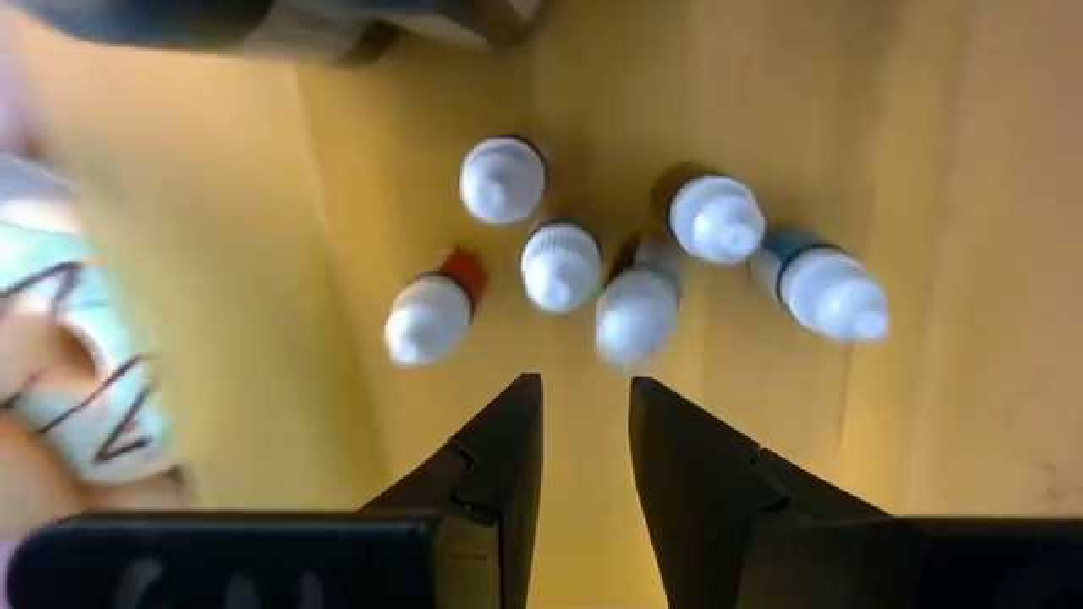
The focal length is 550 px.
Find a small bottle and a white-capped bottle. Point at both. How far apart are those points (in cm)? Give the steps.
Small bottle: pixel (821, 285), depth ~ 11.5 cm
White-capped bottle: pixel (505, 175), depth ~ 10.5 cm
Gap in the image plane ~ 6.9 cm
Depth gap = 11.5 - 10.5 = 1.0 cm
Distance = sqrt(gap in the image plane**2 + depth gap**2) = sqrt(6.9**2 + 1.0**2) = 7.0 cm
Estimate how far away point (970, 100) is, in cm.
13.3
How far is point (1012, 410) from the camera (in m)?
0.16
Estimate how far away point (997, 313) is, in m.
0.15
